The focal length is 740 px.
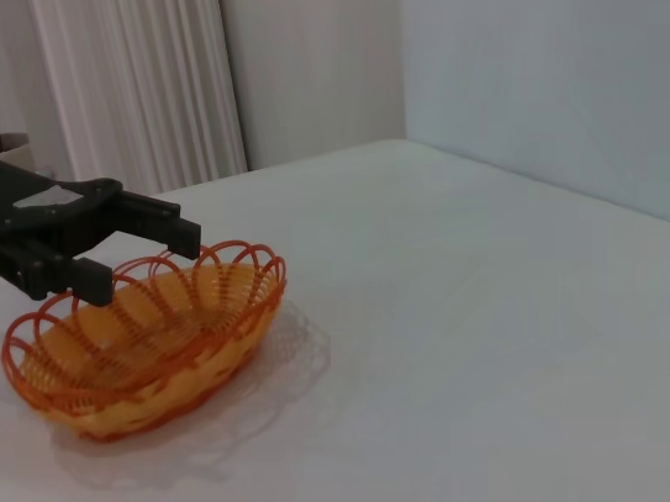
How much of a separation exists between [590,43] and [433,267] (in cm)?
22.3

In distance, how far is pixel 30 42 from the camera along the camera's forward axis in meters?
1.73

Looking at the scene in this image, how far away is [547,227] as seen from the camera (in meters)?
0.59

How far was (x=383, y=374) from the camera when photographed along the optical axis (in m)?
0.42

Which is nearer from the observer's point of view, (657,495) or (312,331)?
(657,495)

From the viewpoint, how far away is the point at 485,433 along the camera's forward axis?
368 mm

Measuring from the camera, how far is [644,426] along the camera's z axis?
1.178 feet

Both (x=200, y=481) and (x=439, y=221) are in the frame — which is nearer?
(x=200, y=481)

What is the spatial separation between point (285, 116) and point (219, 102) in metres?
0.33

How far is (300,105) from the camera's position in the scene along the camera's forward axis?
1.68 m

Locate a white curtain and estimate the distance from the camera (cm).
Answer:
[133,56], 183.7 cm

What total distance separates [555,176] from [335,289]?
261 mm

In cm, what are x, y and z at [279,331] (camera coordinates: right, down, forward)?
(-3.6, 5.2, 48.4)

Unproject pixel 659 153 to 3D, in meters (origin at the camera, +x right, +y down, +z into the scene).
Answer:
(0.242, -0.073, 0.560)

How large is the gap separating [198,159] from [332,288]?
61.05 inches

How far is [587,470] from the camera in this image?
0.34m

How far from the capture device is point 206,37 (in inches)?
76.87

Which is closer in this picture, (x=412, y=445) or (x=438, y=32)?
(x=412, y=445)
